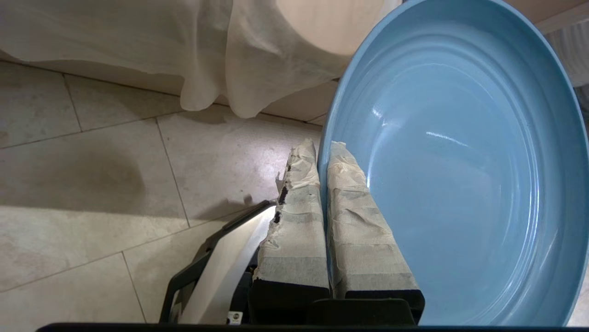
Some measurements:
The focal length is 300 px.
depth of the floor tiles at (91, 175)
No need to be exact. Write numbers in words.
Answer: Seventy-five centimetres.
Okay, the spot at (498, 282) versus the spot at (45, 188): which one's closer to the camera?
Answer: The spot at (498, 282).
Compute the depth of the spot at (571, 265) in camera coordinates. No need to be exact. Write numbers in words.
Answer: Seventeen centimetres.
Where along the depth axis is the spot at (429, 21), counting from the camera? No need to be exact. Write numbers in words.
Answer: Fifteen centimetres.
Work out how far the spot at (498, 282) is from the floor tiles at (91, 175). No need to be exact. Write numbers in words.
Answer: Eighty-six centimetres.
From this vantage point, how far off is the spot at (152, 293)? No need to be exact. Write numbers in words.
Answer: Eighty-one centimetres.
